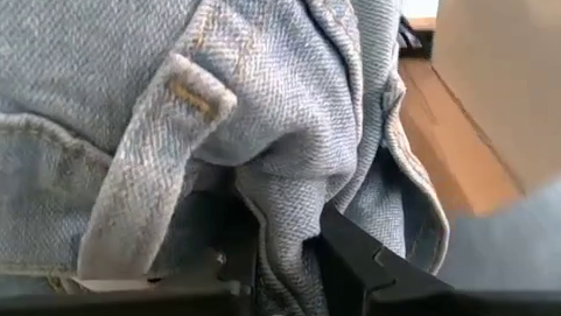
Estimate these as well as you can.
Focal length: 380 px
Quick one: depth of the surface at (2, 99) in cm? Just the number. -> 8
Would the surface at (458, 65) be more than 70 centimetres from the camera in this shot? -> no
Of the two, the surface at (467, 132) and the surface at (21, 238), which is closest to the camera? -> surface at (21, 238)
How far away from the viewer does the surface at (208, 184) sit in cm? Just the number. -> 9
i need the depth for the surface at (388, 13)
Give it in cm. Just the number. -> 9
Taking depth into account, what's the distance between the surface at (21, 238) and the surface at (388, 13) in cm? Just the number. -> 10
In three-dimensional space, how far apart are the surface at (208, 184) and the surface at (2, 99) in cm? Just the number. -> 5
